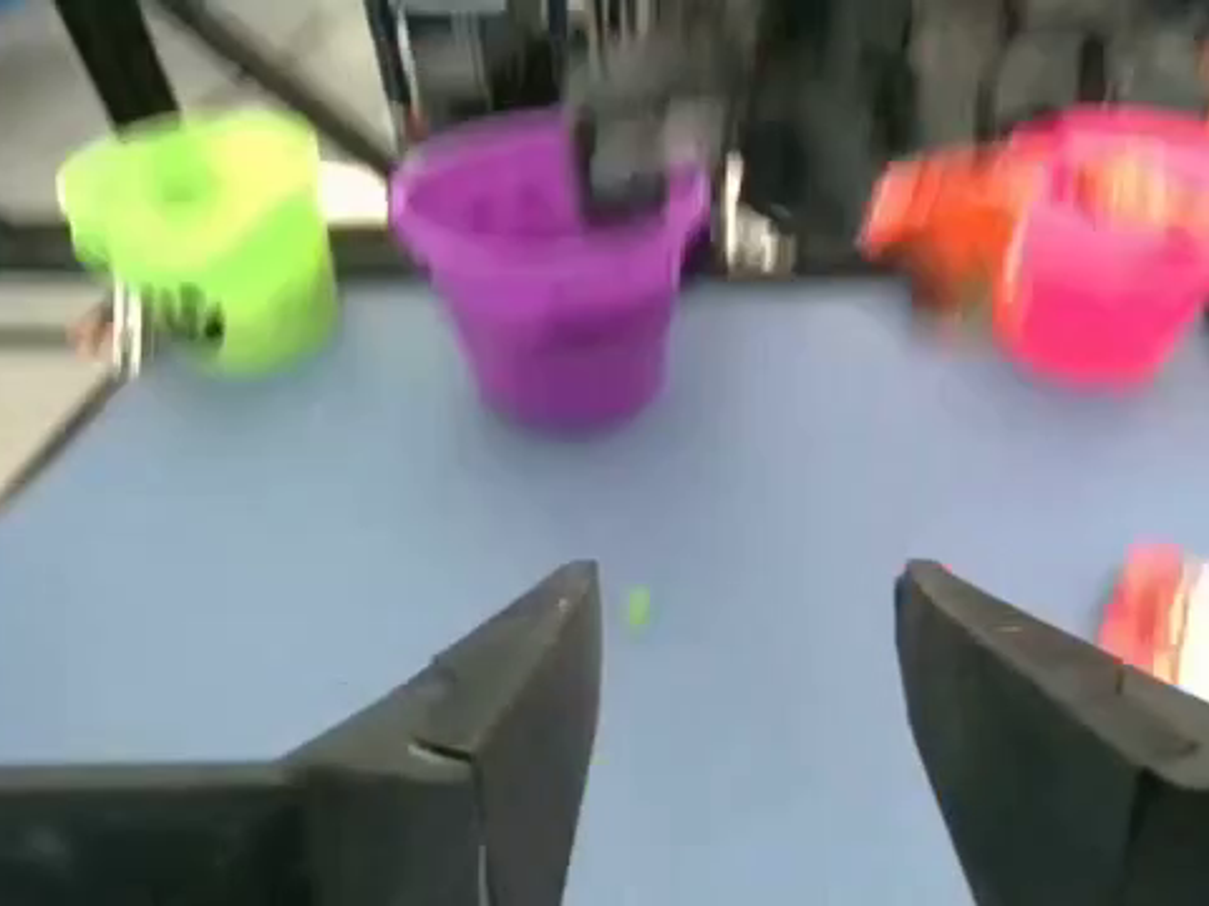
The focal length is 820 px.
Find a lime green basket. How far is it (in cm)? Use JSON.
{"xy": [220, 260], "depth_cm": 46.6}
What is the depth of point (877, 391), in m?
0.506
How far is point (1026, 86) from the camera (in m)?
0.284
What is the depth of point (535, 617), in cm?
8.6
